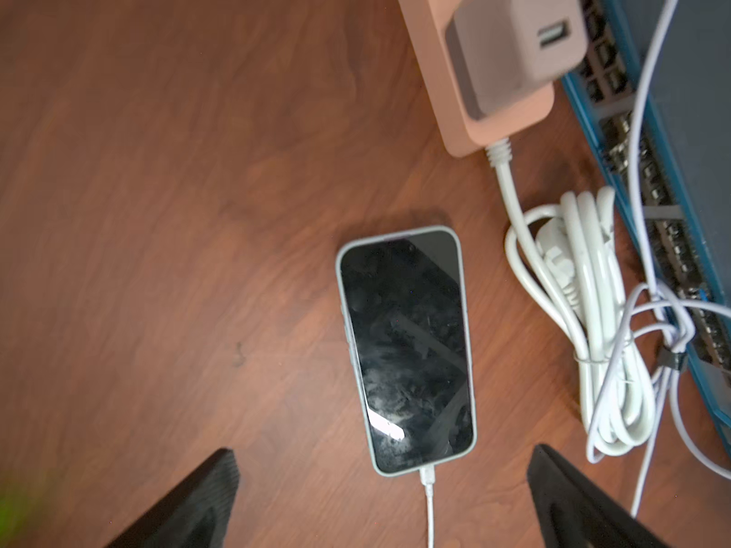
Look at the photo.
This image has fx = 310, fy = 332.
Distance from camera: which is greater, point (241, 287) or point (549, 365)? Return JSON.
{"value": "point (549, 365)"}

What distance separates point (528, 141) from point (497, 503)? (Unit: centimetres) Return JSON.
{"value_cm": 25.1}

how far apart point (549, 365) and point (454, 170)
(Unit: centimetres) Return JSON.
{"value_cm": 14.9}

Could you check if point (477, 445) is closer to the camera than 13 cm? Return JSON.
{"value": false}

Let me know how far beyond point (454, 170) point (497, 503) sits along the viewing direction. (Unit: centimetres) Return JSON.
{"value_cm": 4.9}

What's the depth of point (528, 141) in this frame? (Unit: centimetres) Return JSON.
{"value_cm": 18.4}

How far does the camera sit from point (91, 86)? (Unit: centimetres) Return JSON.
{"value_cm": 15.8}

